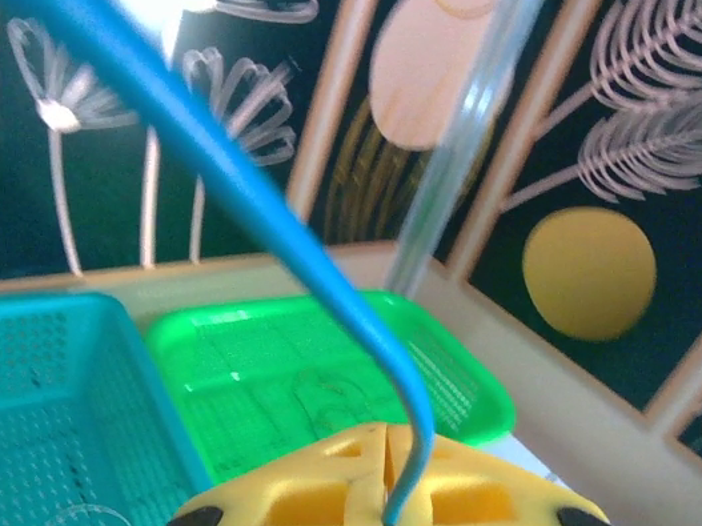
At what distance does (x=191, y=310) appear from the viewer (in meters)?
0.567

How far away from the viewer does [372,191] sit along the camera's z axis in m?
0.757

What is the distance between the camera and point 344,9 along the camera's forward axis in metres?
0.562

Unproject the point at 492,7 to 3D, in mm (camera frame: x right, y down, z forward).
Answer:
(191, -346, 698)

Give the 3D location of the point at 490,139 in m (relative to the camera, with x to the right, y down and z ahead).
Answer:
(0.208, -0.183, 0.770)

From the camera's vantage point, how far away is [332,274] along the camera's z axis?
1.71 inches

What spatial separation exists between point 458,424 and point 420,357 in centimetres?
10.2

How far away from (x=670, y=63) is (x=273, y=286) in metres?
0.560

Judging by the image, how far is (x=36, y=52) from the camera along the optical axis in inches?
16.32

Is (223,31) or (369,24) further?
(369,24)

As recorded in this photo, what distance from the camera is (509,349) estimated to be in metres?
0.781

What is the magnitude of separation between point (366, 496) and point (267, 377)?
0.601 m

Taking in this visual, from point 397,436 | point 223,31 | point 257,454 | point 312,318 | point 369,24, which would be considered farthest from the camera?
point 312,318

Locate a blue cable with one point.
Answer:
(283, 232)

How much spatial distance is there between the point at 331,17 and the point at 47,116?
292 mm

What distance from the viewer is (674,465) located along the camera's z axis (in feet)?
2.055

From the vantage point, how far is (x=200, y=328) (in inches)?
22.66
